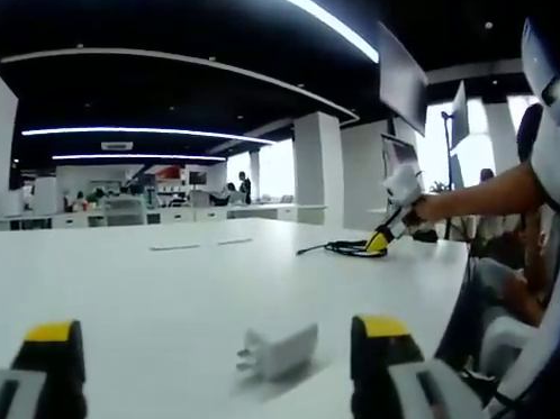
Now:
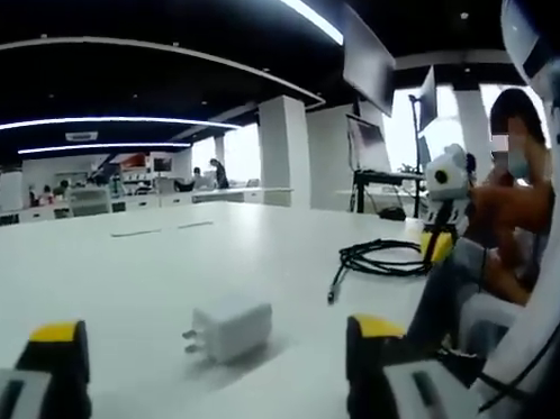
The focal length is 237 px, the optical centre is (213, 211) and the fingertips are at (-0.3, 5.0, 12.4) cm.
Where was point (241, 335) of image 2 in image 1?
[289, 353]
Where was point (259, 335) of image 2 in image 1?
[304, 353]
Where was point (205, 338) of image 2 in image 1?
[256, 357]
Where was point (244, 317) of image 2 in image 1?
[295, 337]
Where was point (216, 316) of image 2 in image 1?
[269, 336]
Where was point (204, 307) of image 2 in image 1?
[256, 327]
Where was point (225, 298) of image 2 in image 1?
[273, 318]
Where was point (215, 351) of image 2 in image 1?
[265, 368]
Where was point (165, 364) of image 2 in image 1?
[214, 379]
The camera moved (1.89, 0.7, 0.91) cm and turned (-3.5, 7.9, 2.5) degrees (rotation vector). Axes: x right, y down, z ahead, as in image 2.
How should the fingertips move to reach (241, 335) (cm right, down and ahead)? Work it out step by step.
Same point in image 1: (289, 353)
Lens distortion: too large to triangulate
Depth by eye ≈ 13.6 cm
Right of the camera ≈ 1.8 cm
Down from the camera ≈ 7.9 cm
From the fingertips = (right, down, depth) - fingertips = (1.8, 7.9, 13.6) - (-0.3, 5.0, 12.4) = (2.1, 2.9, 1.2) cm
Between the fingers? no
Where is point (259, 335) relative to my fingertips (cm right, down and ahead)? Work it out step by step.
Same point in image 1: (304, 353)
Lens distortion: too large to triangulate
Depth by eye ≈ 14.7 cm
Right of the camera ≈ 3.2 cm
Down from the camera ≈ 8.6 cm
From the fingertips = (right, down, depth) - fingertips = (3.2, 8.6, 14.7) - (-0.3, 5.0, 12.4) = (3.5, 3.6, 2.3) cm
Between the fingers? no
